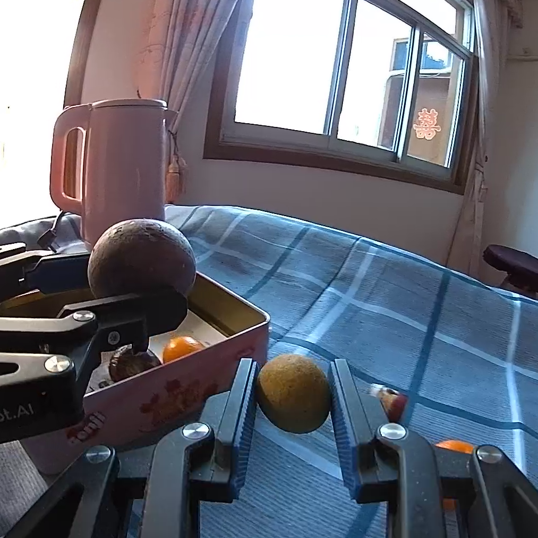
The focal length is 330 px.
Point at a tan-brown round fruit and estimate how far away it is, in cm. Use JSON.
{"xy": [295, 392], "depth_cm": 10.0}
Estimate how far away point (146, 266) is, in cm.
12.1
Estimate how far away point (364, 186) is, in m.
1.582
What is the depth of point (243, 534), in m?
0.129
